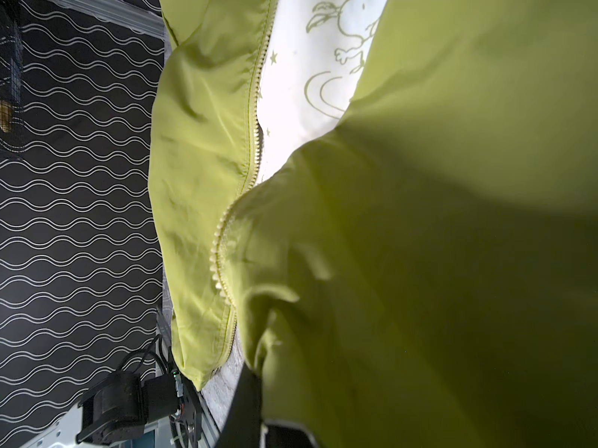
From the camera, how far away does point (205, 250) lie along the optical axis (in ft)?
0.892

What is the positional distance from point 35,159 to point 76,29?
31.2 cm

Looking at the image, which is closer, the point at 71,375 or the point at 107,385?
the point at 107,385

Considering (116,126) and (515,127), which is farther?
(116,126)

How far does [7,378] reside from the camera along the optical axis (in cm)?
47.9

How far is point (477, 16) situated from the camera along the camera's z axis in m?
0.097

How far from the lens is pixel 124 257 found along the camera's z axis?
2.015ft

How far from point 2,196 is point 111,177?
8.40 inches

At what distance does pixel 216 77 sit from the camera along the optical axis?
0.726 ft

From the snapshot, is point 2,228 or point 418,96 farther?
point 2,228

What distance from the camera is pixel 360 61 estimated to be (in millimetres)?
148

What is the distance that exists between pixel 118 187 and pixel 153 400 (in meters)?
0.475

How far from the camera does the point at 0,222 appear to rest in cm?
45.4

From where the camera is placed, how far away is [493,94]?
0.314ft

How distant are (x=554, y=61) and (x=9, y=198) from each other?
802 mm

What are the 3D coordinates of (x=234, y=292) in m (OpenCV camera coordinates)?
(-0.027, 0.027, 0.103)

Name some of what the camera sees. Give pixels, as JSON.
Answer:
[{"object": "jacket", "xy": [421, 232]}]

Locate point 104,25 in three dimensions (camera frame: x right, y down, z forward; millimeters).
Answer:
(-488, -469, 556)
